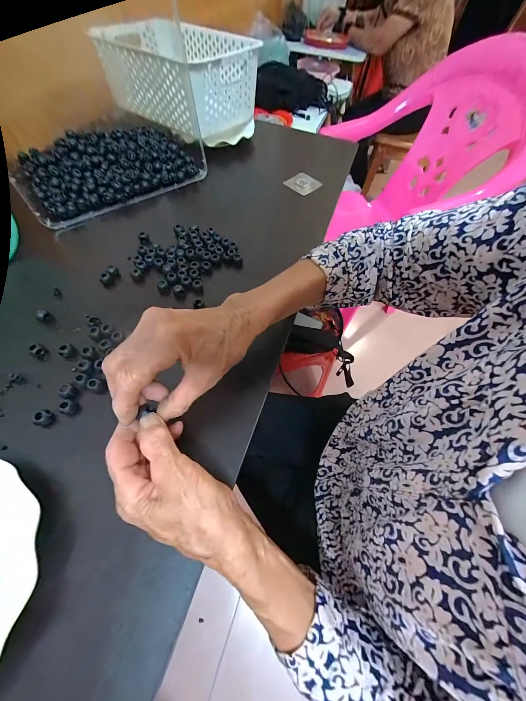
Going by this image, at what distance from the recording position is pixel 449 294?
27.0cm

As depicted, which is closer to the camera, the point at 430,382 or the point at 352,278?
the point at 430,382

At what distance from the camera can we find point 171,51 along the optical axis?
571 mm

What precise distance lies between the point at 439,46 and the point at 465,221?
6.593ft

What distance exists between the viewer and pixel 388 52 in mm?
1582

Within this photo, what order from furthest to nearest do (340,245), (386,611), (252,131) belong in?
(252,131), (340,245), (386,611)

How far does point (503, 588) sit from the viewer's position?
130mm

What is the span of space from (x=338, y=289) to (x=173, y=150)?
45.0cm

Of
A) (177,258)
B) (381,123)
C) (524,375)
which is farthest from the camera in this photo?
(381,123)

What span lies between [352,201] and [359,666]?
1.244m

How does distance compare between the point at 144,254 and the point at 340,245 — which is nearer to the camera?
the point at 340,245

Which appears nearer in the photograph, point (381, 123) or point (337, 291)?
point (337, 291)

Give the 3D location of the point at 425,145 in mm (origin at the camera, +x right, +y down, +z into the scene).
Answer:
(620, -783, 989)

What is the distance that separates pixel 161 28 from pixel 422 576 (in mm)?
941

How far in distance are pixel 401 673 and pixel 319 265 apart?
0.352 m

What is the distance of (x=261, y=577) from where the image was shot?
0.187 meters

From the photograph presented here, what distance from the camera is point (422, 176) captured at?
3.327ft

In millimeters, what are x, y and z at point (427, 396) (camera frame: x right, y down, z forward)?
(142, 40, 225)

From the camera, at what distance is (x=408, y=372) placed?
282 mm

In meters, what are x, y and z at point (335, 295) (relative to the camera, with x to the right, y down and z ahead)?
(0.087, -0.067, 0.314)

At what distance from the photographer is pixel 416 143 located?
1002 millimetres

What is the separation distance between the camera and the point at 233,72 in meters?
0.525

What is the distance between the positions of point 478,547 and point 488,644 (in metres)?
0.042
